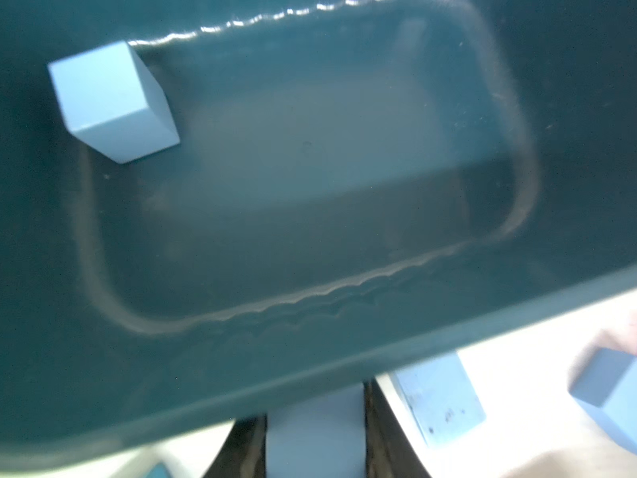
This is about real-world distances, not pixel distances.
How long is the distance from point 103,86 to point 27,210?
0.173ft

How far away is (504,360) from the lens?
5.12 inches

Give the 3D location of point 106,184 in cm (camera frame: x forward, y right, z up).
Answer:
(12.4, -9.9, 2.4)

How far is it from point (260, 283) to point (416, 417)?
0.084 meters

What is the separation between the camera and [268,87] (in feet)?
0.442

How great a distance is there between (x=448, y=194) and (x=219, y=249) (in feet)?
0.378

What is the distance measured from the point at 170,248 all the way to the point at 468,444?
161 mm

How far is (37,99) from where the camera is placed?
111 mm

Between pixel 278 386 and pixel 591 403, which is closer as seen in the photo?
pixel 278 386

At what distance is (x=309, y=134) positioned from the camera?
134mm

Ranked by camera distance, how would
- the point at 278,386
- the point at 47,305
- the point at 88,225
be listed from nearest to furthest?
the point at 278,386 → the point at 47,305 → the point at 88,225

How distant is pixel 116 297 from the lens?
0.119 meters

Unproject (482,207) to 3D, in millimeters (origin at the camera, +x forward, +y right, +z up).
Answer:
(135, 82, 15)

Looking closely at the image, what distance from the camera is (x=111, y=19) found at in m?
0.117

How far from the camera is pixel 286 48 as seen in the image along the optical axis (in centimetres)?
13.7

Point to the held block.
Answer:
(315, 439)

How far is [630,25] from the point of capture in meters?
0.095

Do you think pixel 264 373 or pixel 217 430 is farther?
pixel 217 430
